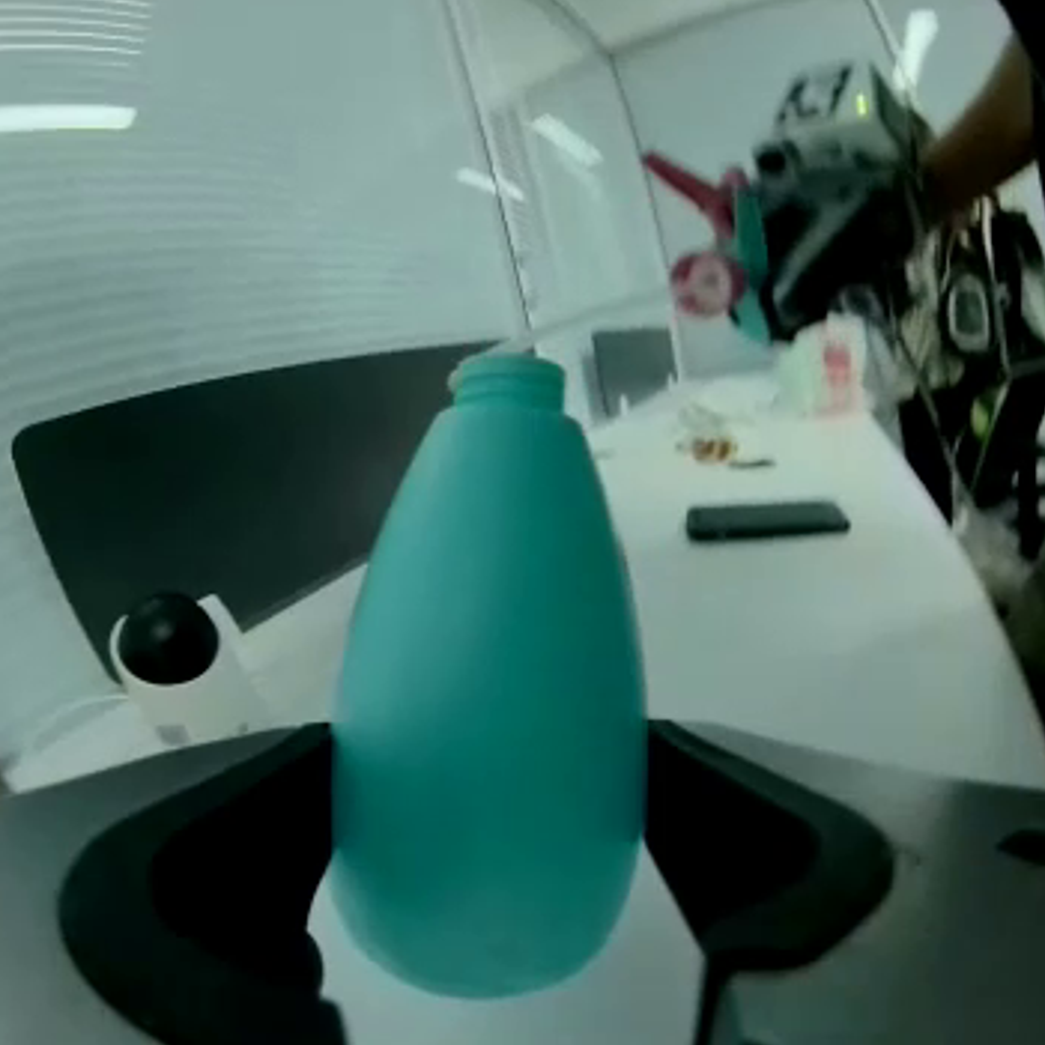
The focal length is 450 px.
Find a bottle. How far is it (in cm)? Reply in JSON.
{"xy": [491, 670], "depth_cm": 7.1}
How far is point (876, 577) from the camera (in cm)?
26.3
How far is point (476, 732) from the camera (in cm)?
6.9
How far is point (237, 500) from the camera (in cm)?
41.6
